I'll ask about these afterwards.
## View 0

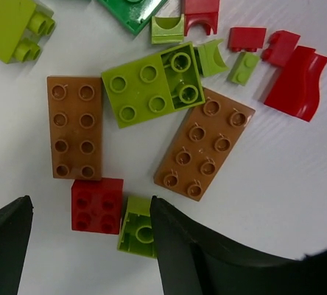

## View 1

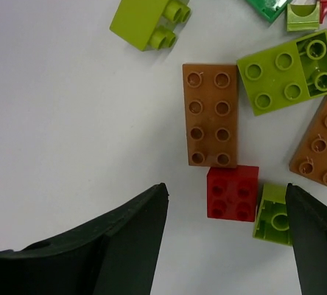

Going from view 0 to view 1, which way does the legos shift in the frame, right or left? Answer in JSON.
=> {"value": "right"}
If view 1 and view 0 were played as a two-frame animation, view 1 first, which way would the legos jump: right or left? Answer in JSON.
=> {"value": "left"}
